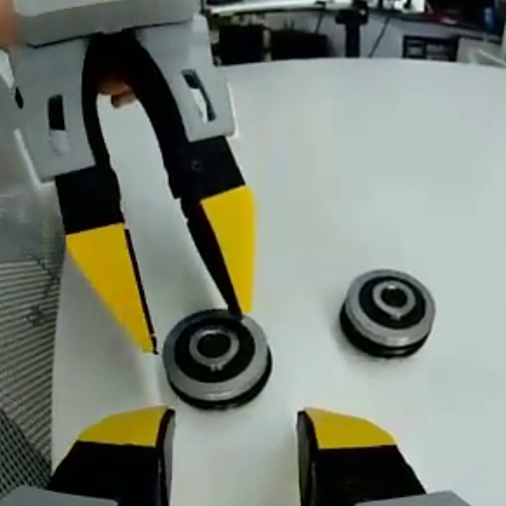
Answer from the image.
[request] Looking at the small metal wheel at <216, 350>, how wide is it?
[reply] 40 mm
